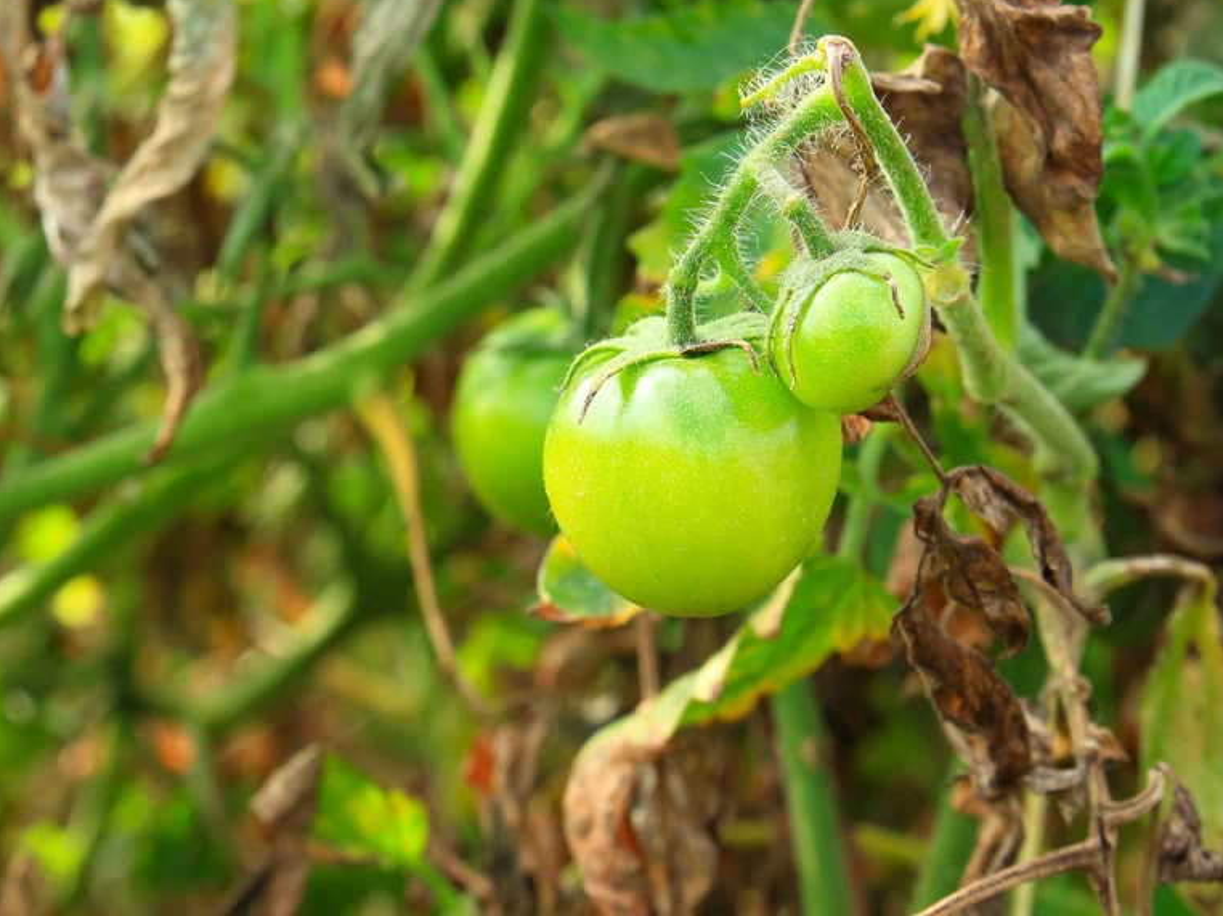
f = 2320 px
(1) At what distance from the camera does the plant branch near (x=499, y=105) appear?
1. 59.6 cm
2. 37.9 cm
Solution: 1
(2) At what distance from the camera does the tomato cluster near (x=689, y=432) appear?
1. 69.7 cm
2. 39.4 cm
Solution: 2
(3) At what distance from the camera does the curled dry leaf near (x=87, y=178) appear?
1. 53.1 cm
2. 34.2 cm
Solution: 1
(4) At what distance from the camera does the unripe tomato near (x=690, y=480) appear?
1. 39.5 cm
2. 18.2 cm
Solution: 1
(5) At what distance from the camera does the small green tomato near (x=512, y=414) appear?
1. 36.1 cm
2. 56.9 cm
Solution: 2
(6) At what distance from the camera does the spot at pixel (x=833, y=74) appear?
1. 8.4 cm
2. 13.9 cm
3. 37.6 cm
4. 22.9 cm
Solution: 3
